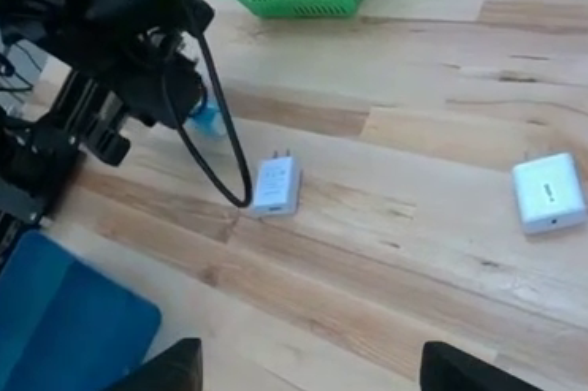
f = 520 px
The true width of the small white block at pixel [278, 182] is 41 mm.
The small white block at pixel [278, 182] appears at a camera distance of 469 mm.
